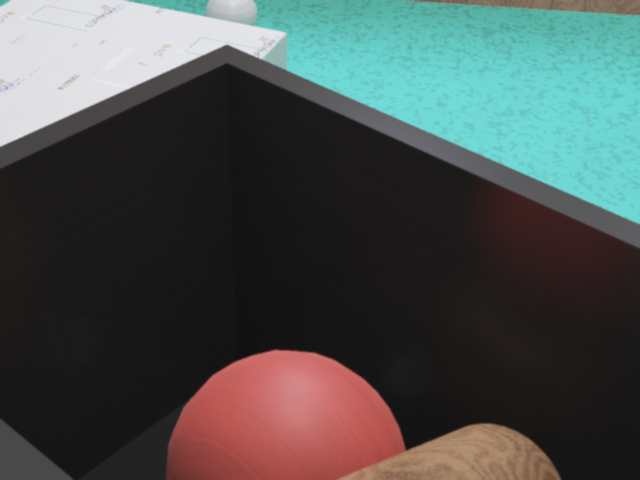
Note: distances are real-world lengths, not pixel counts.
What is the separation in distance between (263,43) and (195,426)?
40.9 cm

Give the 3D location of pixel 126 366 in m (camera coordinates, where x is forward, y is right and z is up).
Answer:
(0.448, -0.084, -0.055)

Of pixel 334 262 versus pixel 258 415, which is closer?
pixel 258 415

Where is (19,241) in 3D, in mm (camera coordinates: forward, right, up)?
(370, -108, -1)

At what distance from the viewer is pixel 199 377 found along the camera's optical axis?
495 mm

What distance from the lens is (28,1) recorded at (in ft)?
2.383

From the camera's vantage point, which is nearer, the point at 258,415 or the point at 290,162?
the point at 258,415

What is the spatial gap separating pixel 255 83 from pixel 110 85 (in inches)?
9.65

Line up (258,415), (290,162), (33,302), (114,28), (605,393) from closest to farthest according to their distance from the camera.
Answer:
(258,415) < (605,393) < (33,302) < (290,162) < (114,28)

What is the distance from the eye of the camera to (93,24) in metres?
0.699

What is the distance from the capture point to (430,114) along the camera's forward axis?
0.729m

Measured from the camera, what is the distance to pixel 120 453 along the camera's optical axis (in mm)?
468

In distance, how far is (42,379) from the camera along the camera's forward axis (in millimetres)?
410

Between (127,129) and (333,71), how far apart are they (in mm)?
407

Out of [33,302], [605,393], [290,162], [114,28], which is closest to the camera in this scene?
[605,393]

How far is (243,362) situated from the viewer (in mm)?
335

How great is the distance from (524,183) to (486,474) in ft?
0.364

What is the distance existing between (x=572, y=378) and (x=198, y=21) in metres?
0.430

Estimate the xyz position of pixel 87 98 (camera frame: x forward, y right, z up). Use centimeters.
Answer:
(61.7, -13.9, 8.5)

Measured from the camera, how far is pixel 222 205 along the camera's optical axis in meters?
0.453

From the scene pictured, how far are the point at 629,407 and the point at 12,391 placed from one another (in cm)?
23.0

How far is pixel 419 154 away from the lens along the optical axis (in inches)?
14.49
